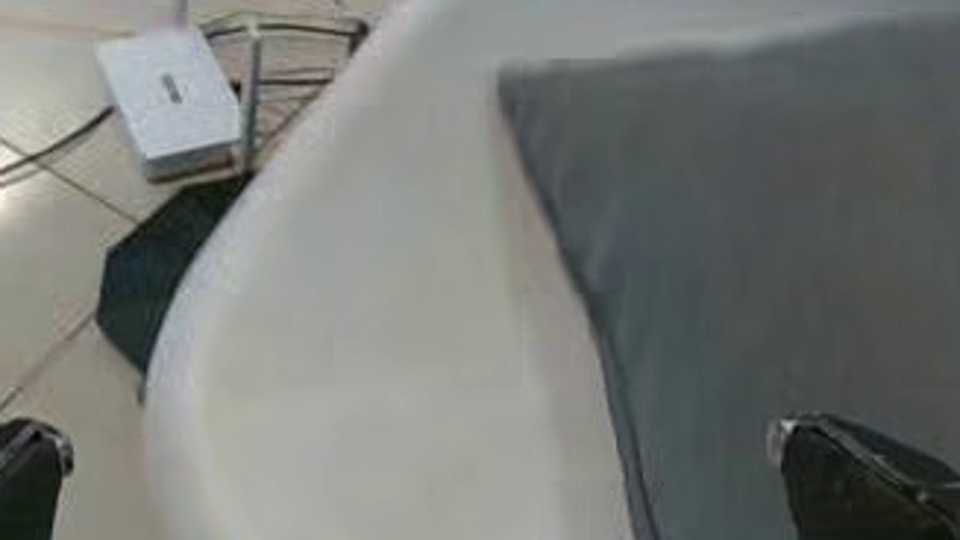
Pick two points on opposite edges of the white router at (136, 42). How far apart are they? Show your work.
True size ≈ 8.7 cm
Edges: (97, 51), (197, 30)
Size in the image = sqrt((197 - 97)^2 + (51 - 30)^2) = 102 px
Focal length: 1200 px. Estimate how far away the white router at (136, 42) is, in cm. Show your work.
Depth = focal length * true size / size in the image = 1200 * 8.7 / 102 = 102.4 cm
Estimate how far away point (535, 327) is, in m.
0.437
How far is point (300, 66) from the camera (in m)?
1.075
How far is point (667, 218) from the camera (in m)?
0.431
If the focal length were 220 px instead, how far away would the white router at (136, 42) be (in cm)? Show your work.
Depth = focal length * true size / size in the image = 220 * 8.7 / 102 = 18.8 cm
